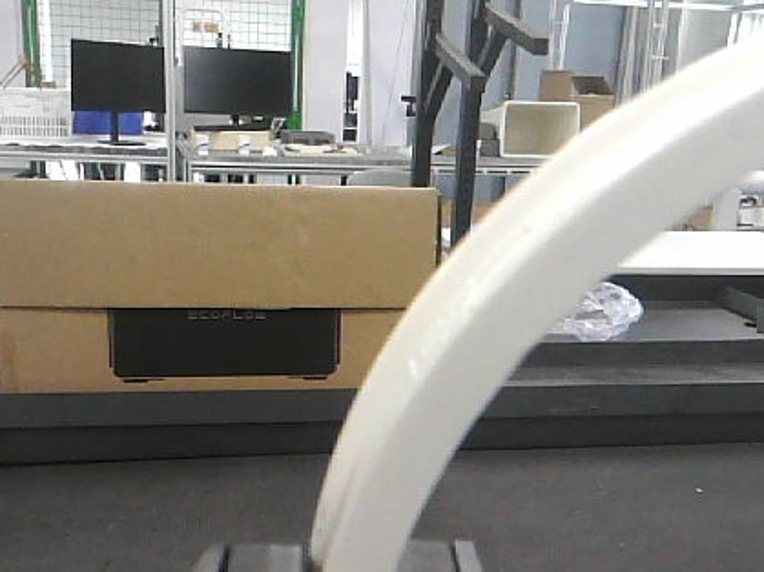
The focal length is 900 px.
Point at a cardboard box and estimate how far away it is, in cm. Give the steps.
Position in the image: (126, 285)
Endpoints: (212, 184), (212, 388)
Size in the image = 388 − 184 = 204 px
Actual size ≈ 21.2 cm
Distance from the camera = focal length × actual size / size in the image = 900 × 21.2 / 204 = 93.5 cm
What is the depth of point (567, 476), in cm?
95.1
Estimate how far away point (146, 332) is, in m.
0.925
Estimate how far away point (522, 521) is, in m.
0.851
